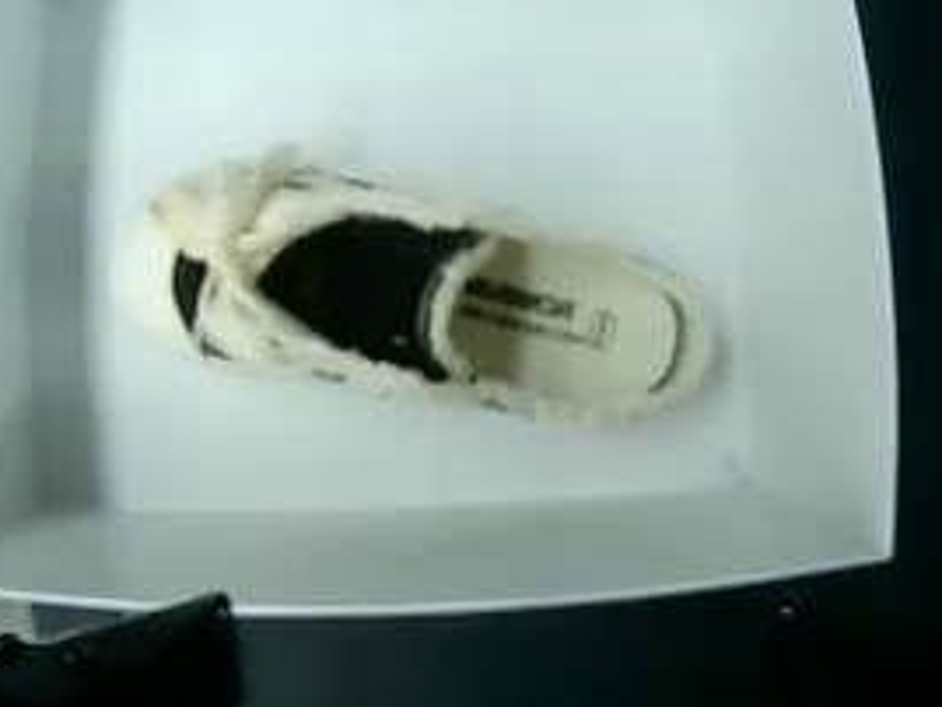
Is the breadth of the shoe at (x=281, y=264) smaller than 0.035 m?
no
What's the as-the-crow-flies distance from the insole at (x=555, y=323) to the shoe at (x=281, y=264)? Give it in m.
0.117
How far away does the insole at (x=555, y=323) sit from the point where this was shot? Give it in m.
0.317
